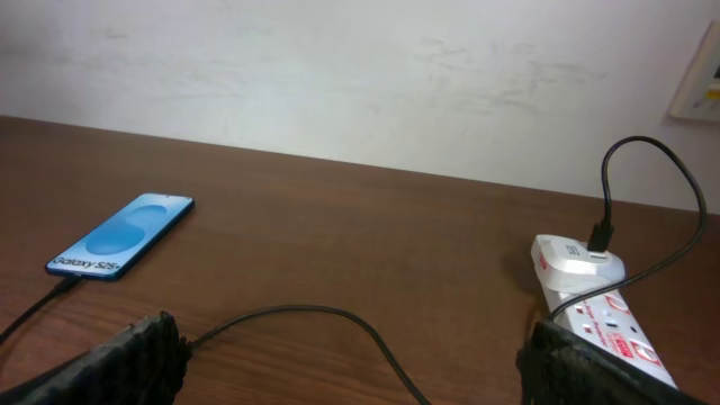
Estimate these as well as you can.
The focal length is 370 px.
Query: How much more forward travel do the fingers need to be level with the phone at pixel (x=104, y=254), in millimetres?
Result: 237 millimetres more.
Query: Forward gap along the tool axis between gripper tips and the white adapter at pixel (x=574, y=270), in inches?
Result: 8.0 inches more.
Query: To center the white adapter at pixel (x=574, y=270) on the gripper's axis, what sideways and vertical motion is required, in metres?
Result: Move the gripper 0.195 metres right and 0.122 metres down.
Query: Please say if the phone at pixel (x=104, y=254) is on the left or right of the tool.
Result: It's left for the phone at pixel (x=104, y=254).
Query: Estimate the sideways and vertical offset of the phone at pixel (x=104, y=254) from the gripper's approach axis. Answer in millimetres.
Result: To line the gripper up with the phone at pixel (x=104, y=254) in its own frame, it should move 257 millimetres left and 130 millimetres down.
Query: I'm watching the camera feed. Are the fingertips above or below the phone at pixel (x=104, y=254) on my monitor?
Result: The fingertips appear below the phone at pixel (x=104, y=254) in the picture.
